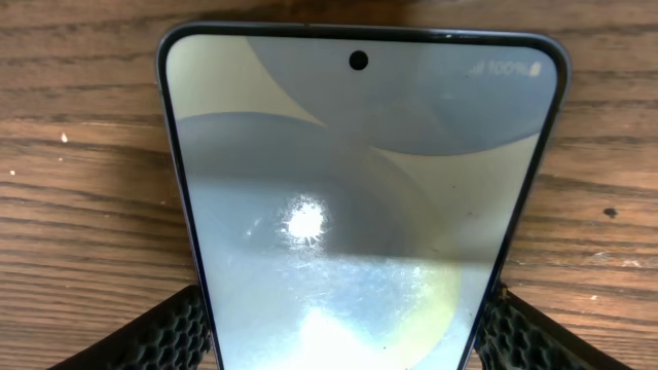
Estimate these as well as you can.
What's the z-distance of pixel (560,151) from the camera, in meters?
0.075 meters
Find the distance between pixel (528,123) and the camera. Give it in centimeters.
6.7 centimeters
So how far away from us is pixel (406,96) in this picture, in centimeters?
6.5 centimeters
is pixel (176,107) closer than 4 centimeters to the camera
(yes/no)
no
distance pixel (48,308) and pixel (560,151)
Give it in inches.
6.2 inches
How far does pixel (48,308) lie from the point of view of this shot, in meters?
0.109 meters
